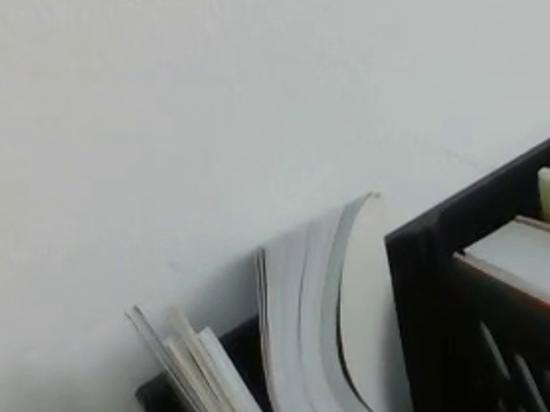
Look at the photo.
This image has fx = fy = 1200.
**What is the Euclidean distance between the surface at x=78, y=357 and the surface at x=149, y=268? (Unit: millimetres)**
22 mm

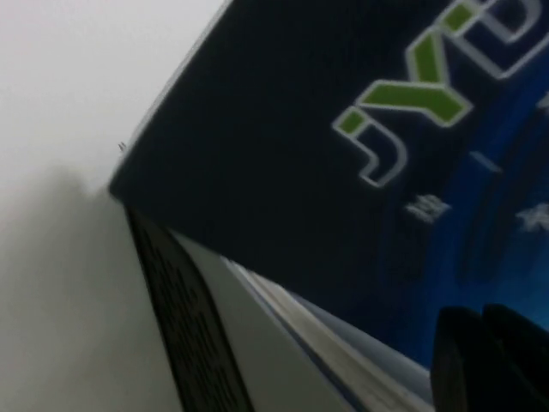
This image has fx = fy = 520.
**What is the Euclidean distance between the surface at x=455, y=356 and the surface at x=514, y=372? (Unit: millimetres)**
13 mm

